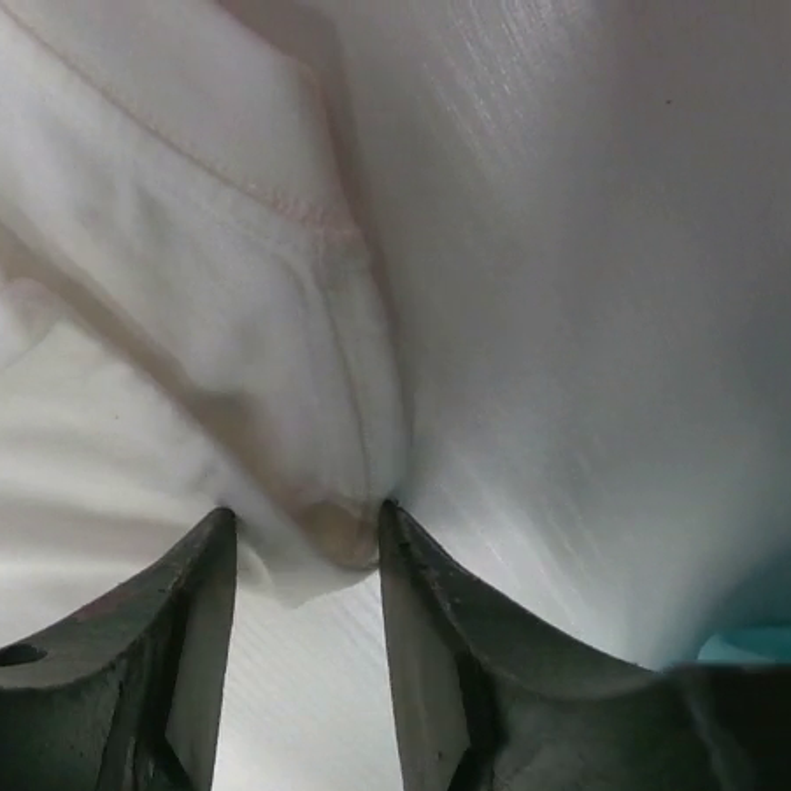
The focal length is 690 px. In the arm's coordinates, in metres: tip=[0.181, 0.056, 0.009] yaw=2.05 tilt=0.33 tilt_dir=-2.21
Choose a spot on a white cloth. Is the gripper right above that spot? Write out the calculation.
White cloth: pixel (116, 316)
Where the gripper would land: (308, 519)
Gap right in the picture ≈ -0.036 m
Gap up in the picture ≈ 0.046 m
Picture right, in the arm's axes = (cos(yaw), sin(yaw)) = (cos(2.05), sin(2.05)) = (-0.461, 0.887)
Picture up, in the arm's axes = (-sin(yaw), cos(yaw)) = (-0.887, -0.461)
Move = gap right × picture right + gap up × picture up = -0.036 × (-0.461, 0.887) + 0.046 × (-0.887, -0.461) = (-0.024, -0.053) m
Target = tip + move = (0.181, 0.056) + (-0.024, -0.053) = (0.157, 0.003) m
Length of the move = √((-0.024)² + (-0.053)²) = 0.058 m
Lined up (within 0.02 m)? 0.058 ≥ 0.02, so no
